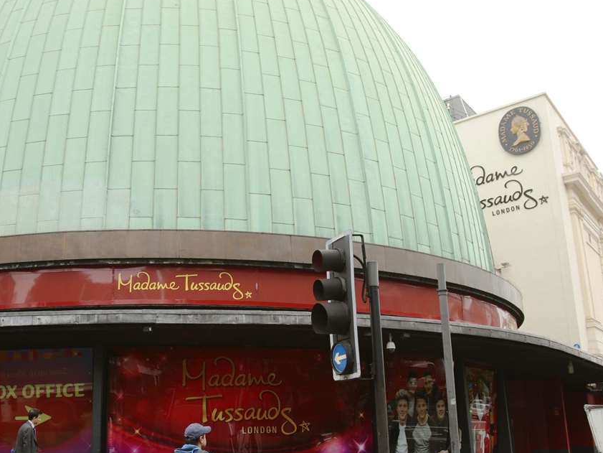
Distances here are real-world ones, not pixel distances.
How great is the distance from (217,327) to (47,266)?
14.2 ft

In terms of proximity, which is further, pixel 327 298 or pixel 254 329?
pixel 254 329

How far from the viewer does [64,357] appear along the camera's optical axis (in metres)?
13.4

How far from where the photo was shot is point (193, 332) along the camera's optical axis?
1314 cm

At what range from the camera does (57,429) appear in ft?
42.6

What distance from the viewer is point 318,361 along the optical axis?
576 inches

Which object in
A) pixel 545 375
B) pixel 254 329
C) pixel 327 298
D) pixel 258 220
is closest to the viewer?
pixel 327 298

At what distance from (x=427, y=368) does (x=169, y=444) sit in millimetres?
6560

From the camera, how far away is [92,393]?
516 inches

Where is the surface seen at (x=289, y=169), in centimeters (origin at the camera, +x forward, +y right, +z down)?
(1625, -33, -136)

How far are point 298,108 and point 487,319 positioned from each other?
7946mm

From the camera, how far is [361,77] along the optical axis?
62.9 ft

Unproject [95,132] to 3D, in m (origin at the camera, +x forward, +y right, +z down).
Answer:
(15.48, -4.94, -2.27)

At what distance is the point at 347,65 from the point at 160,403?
10743mm

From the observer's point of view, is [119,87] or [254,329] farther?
[119,87]

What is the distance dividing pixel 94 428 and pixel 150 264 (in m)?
3.70

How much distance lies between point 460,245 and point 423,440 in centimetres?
598

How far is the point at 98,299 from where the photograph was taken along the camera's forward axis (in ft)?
45.2

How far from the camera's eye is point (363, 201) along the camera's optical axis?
1687 cm

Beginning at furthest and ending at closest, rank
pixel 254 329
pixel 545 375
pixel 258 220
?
pixel 545 375 > pixel 258 220 > pixel 254 329

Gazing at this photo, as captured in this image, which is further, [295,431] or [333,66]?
[333,66]

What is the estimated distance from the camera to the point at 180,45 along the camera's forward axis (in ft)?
56.5

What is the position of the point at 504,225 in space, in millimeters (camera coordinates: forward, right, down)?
(40171, 11460, 5)
